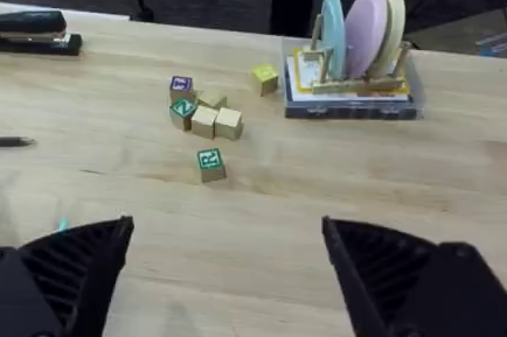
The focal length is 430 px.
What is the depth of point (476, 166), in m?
0.57
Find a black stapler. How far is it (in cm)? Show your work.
Pixel: (27, 32)
Endpoints: (22, 52), (23, 12)
Size in pixels = √((23 − 22)² + (52 − 12)²) = 40 px
Real size ≈ 6.3 cm
Depth = focal length × real size / size in pixels = 430 × 6.3 / 40 = 67.7 cm
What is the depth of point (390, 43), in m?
0.53
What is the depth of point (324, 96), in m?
0.59
